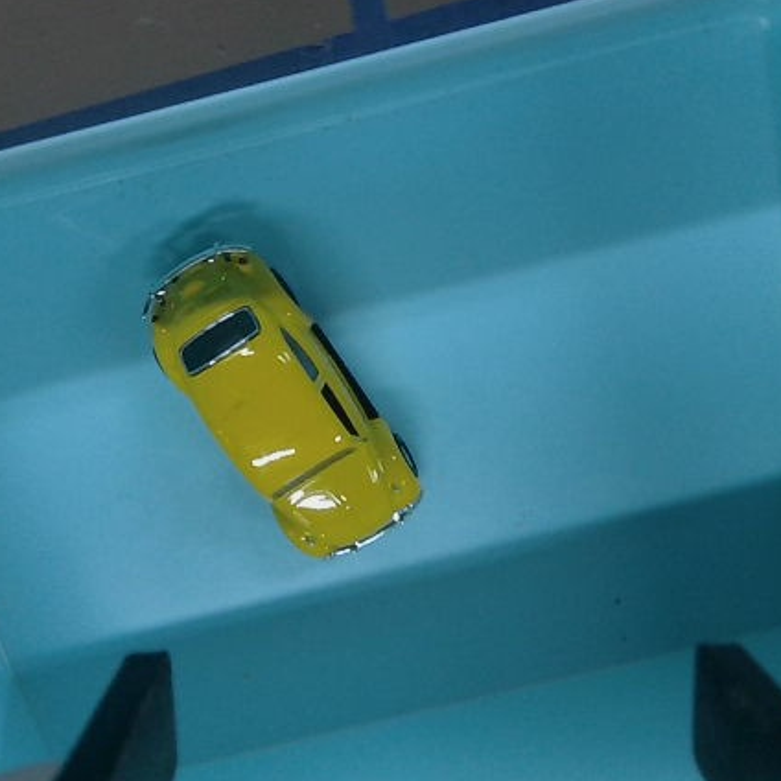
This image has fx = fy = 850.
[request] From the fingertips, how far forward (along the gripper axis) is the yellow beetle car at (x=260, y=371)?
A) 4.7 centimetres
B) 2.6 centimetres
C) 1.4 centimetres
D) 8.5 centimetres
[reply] D) 8.5 centimetres
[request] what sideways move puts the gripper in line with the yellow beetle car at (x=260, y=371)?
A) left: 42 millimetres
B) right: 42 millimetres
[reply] A) left: 42 millimetres
